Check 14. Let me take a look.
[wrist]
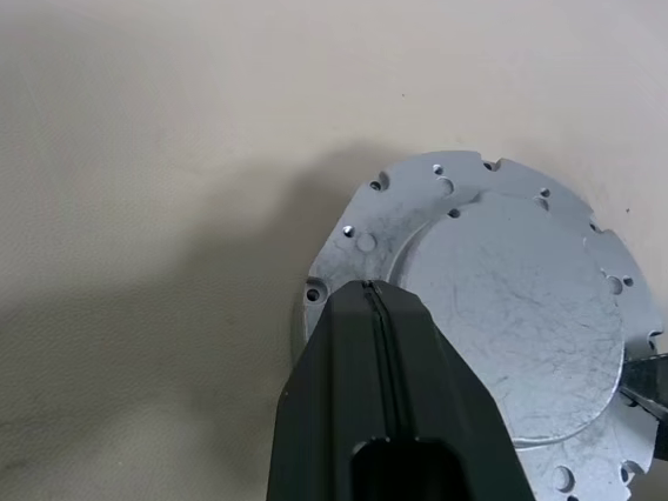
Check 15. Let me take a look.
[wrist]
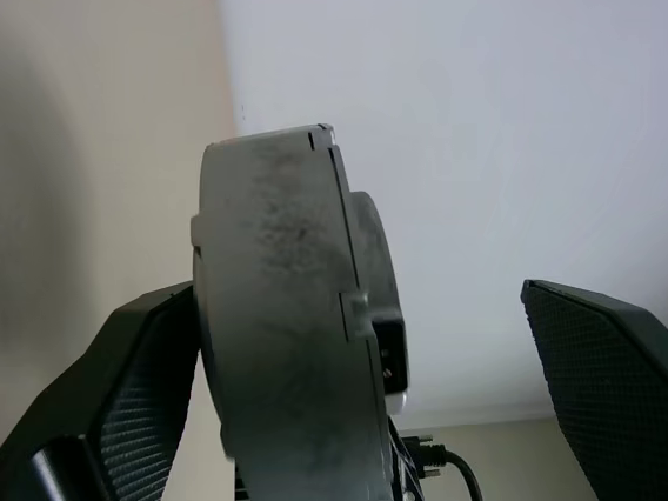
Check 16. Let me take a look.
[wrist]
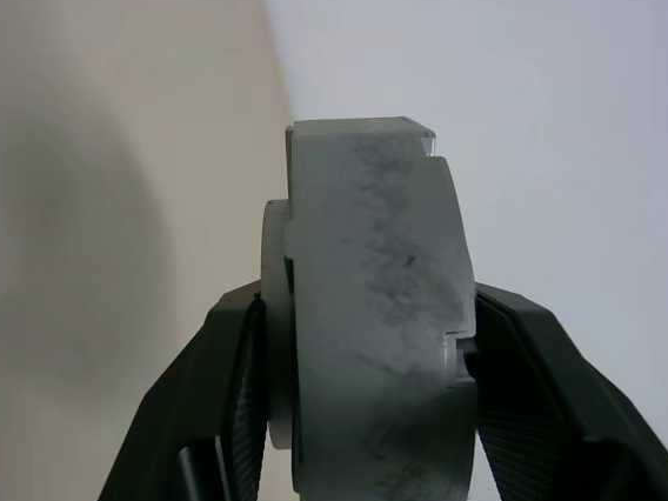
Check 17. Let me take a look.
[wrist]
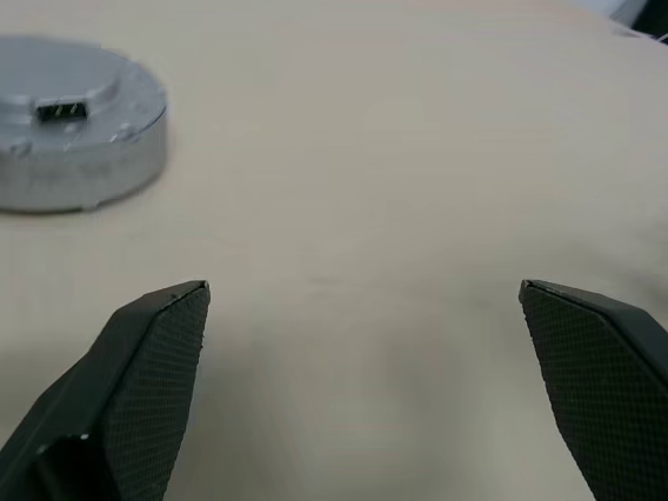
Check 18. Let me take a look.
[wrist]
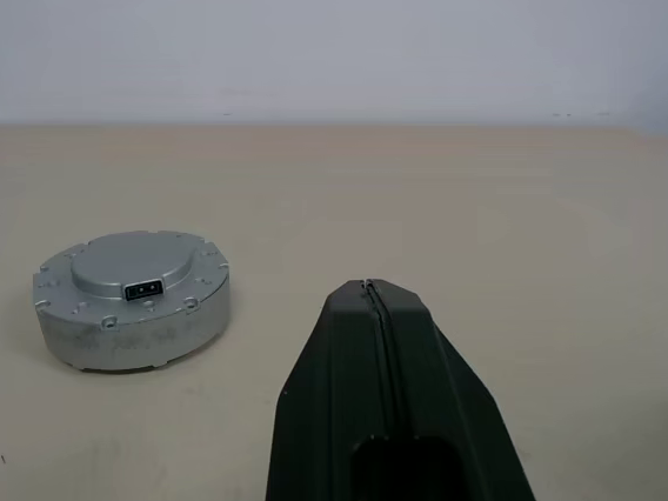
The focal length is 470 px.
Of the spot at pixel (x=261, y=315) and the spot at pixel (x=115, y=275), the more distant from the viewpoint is the spot at pixel (x=261, y=315).
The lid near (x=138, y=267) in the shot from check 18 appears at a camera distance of 21.5cm.
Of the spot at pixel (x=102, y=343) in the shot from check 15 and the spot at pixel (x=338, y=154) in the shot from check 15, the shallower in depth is the spot at pixel (x=102, y=343) in the shot from check 15.
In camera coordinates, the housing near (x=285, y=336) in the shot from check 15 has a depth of 7.8cm.
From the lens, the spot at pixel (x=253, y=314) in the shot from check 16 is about 7.8cm away.
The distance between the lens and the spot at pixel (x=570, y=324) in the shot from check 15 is 8.4cm.
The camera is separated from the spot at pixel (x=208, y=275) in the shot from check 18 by 22.6cm.
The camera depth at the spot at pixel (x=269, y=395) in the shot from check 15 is 7.7cm.
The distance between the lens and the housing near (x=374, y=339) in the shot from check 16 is 7.0cm.
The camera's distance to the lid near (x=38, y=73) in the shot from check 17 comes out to 16.6cm.
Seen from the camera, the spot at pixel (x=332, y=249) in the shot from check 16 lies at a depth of 7.5cm.
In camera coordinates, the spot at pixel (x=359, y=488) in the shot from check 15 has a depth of 8.1cm.
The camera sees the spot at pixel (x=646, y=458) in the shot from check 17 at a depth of 6.4cm.
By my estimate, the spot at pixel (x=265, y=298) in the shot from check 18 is 26.2cm from the camera.
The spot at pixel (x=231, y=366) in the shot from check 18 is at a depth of 21.2cm.
